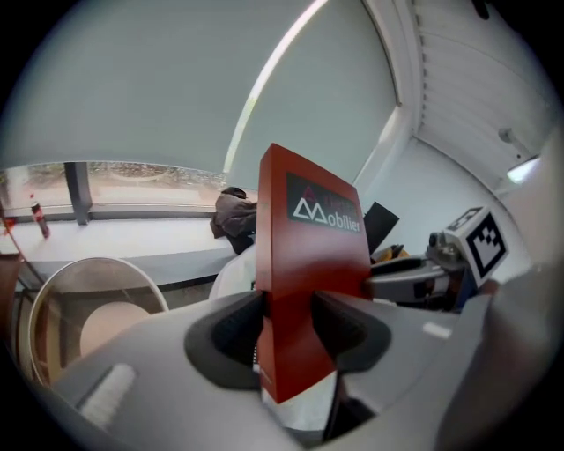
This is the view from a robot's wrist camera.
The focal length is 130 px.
Judging by eye, the red book at x=309, y=263 is 10.9 cm from the camera.
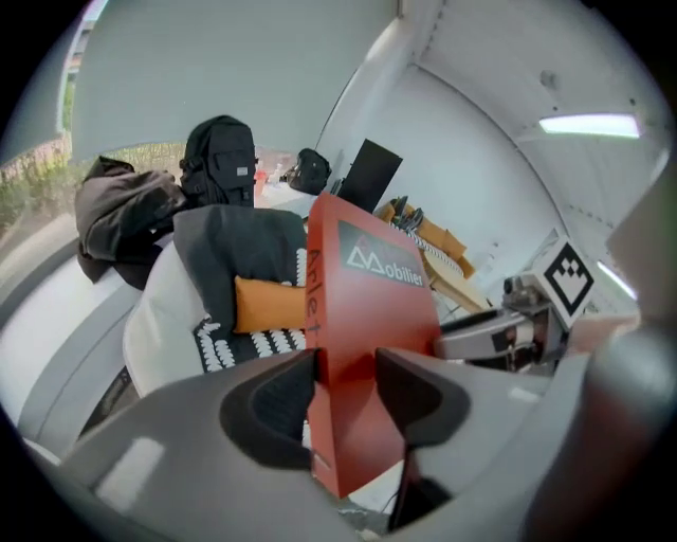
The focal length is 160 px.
Judging by eye, pixel x=299, y=149 is 115.8 cm from the camera.
